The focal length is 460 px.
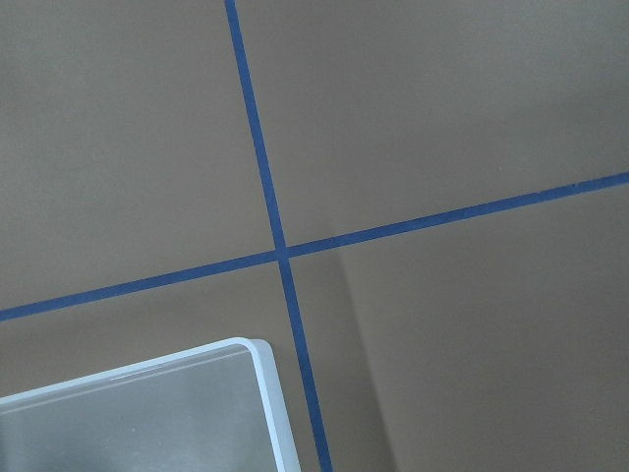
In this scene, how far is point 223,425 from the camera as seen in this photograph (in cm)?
39.5

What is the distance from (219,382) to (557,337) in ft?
0.958

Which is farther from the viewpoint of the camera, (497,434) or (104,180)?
(104,180)

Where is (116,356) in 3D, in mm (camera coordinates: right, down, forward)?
(-178, 105, 409)

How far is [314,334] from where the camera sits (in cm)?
40.1

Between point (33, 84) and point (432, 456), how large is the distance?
1.663 ft

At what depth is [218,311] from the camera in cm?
40.8

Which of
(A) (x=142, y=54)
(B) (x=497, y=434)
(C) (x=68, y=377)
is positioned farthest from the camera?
(A) (x=142, y=54)

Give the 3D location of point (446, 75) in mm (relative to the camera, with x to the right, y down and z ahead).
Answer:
(122, -151, 422)

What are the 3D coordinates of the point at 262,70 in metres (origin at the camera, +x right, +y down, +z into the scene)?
(-0.049, -0.160, 0.435)

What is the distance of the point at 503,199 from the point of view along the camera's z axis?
40.4cm

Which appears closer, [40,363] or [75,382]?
[75,382]

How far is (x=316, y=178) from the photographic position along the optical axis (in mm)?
418

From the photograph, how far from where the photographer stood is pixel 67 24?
454mm

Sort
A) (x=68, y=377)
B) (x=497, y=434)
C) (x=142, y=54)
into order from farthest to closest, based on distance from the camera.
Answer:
1. (x=142, y=54)
2. (x=68, y=377)
3. (x=497, y=434)

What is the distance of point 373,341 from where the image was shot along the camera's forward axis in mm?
396

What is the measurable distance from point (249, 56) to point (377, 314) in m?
0.270

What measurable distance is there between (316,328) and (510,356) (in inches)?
6.53

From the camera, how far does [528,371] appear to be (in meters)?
0.385

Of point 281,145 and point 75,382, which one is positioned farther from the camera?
point 281,145

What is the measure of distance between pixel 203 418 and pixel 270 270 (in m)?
0.140

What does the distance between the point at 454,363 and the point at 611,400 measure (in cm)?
13.1

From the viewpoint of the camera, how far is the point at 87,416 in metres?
0.403
